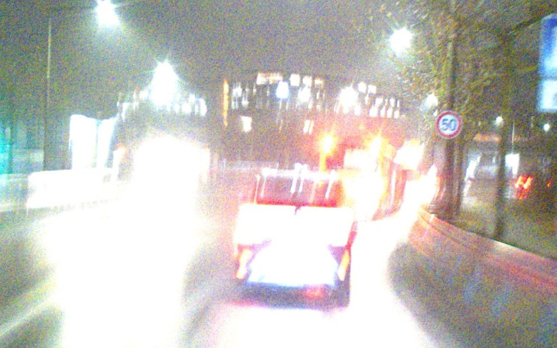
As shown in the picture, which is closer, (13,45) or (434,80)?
(434,80)

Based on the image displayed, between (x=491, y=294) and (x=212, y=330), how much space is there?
472 cm

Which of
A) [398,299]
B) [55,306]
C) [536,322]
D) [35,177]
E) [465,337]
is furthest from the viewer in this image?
[35,177]

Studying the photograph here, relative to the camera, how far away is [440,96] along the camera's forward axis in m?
21.4

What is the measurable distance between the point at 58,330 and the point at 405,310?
4.53 m

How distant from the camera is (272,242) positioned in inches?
491

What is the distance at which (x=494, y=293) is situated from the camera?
12.7 metres

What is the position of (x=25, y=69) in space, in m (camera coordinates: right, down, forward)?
(-10.33, -4.09, 38.12)

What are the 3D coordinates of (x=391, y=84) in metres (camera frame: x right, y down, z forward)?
(2.58, -1.95, 21.56)

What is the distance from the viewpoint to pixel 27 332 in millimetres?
9221

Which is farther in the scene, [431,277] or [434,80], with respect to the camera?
[434,80]

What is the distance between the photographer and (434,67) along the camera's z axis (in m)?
21.3

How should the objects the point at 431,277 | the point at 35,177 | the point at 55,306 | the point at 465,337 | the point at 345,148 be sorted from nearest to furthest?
the point at 465,337 < the point at 55,306 < the point at 431,277 < the point at 345,148 < the point at 35,177

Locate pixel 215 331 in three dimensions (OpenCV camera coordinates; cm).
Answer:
(-65, 154, 962)

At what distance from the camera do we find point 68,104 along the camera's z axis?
167 ft

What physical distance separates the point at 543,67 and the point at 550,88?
22 cm

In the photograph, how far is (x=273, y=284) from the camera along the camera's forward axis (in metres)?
12.5

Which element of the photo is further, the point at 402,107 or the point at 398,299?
the point at 402,107

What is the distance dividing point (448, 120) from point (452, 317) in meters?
11.5

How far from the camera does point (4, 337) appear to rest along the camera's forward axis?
29.3ft

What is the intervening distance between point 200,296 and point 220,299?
28 cm

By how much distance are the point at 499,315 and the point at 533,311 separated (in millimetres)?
379

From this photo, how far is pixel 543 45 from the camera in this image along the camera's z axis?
9.65m
